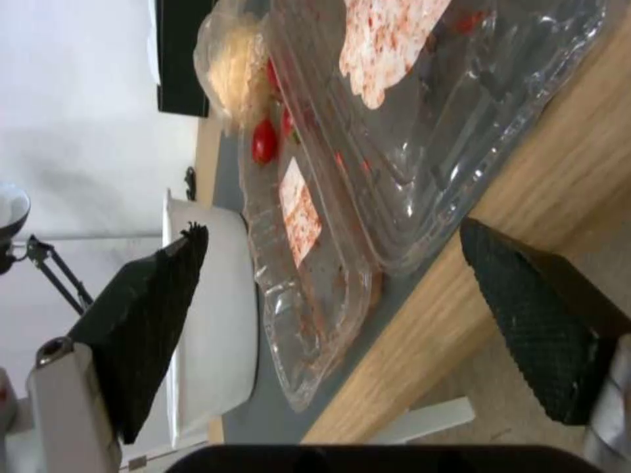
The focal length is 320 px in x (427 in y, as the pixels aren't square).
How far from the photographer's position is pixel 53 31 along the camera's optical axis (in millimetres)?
630

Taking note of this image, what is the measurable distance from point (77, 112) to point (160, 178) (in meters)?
0.22

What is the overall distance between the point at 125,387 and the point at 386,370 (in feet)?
0.45

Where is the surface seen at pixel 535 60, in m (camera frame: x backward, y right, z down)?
(-0.109, 0.075, -0.045)

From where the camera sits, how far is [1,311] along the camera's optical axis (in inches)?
36.81

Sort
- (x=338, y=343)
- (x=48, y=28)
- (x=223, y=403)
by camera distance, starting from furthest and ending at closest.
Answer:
1. (x=48, y=28)
2. (x=223, y=403)
3. (x=338, y=343)

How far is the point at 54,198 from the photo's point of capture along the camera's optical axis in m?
0.82

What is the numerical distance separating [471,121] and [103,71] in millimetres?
820

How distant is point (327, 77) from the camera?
0.711 ft

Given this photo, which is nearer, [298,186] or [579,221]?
[579,221]

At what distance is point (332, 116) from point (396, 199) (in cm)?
7.0

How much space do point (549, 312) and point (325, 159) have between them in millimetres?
142

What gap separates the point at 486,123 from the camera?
12.4 cm

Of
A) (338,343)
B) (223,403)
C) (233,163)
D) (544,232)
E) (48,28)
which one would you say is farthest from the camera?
(48,28)

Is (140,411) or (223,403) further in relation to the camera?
(223,403)

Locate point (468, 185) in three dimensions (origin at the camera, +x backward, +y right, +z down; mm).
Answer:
(-131, 62, -16)

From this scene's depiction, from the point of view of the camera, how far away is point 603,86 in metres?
0.09

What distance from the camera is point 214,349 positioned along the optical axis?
1.097 ft

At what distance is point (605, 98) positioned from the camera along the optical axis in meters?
0.09

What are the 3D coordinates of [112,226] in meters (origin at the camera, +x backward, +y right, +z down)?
(-0.935, -0.604, -0.021)

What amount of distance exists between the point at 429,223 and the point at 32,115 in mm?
892

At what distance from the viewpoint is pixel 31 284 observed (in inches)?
36.41

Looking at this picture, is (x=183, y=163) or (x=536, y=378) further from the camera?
(x=183, y=163)
